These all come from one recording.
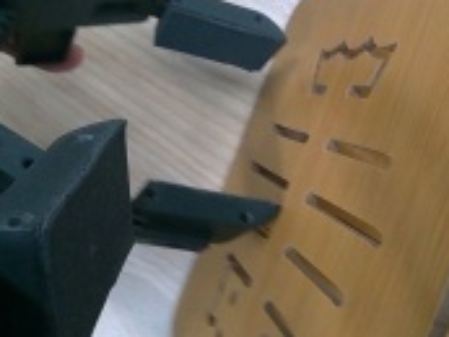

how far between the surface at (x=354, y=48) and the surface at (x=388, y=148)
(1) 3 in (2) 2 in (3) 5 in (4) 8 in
2
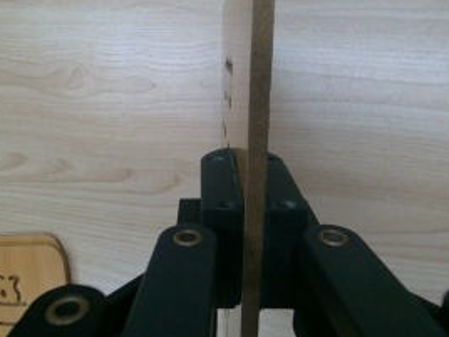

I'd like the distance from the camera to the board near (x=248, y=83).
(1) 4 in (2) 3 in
2
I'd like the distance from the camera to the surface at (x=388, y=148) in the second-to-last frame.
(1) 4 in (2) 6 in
1
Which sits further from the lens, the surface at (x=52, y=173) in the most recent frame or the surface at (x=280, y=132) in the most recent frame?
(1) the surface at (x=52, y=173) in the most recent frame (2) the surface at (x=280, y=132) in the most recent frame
1
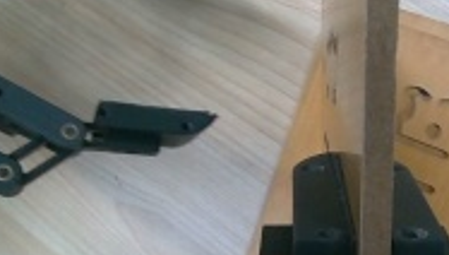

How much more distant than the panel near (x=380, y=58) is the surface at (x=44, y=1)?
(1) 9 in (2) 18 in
1
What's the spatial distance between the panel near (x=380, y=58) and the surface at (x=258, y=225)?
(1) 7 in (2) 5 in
1
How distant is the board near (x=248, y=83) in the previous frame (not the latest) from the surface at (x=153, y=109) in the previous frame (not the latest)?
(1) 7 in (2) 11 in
1
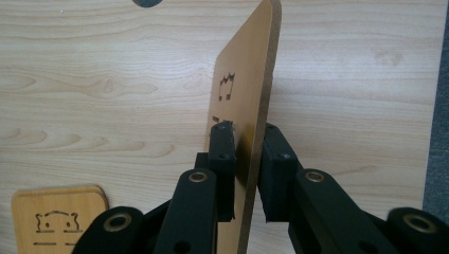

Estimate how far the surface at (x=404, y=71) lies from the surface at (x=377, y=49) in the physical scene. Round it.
1 in
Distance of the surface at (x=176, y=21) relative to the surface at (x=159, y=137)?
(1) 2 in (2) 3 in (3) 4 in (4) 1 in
3
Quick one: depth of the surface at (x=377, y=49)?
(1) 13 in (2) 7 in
2
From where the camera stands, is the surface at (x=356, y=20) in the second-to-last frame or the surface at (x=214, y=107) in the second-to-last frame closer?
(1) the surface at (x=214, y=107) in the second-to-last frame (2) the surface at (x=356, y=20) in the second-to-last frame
2
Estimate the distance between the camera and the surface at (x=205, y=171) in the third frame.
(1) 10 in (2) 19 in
1
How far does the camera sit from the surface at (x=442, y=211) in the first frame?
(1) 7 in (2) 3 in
2
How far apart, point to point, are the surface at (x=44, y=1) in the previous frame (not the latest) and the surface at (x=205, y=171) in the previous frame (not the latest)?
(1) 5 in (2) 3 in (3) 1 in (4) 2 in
1
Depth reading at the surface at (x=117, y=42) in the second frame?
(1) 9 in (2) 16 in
1
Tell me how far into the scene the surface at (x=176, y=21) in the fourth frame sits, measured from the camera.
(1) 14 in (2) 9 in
2
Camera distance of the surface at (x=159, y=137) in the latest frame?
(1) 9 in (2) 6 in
1
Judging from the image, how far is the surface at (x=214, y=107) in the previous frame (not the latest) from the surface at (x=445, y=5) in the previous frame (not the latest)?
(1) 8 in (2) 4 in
2
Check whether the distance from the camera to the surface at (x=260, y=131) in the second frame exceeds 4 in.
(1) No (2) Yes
1
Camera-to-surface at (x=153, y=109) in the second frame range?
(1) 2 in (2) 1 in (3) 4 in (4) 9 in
4
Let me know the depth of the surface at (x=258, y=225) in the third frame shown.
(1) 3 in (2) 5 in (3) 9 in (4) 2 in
3
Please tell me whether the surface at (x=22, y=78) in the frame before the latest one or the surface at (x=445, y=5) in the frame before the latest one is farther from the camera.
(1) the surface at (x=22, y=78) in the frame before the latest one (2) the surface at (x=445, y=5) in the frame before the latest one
1
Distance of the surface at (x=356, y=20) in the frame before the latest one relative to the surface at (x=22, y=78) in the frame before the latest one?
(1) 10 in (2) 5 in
1
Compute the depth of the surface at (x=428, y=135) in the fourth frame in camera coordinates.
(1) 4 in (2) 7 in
2
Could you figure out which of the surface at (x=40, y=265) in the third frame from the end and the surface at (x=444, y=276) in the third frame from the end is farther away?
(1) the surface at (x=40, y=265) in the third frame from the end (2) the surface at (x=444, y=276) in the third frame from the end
1
